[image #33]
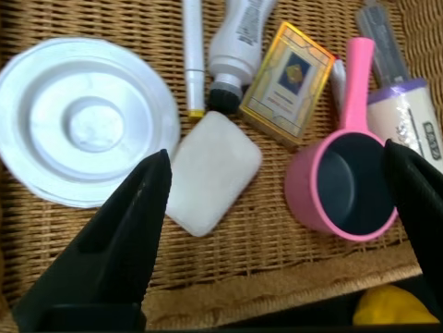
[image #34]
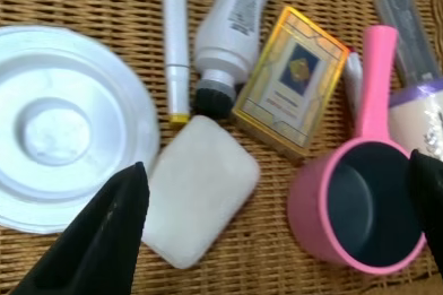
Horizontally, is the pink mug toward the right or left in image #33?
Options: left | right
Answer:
right
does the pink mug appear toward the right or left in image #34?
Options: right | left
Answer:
right
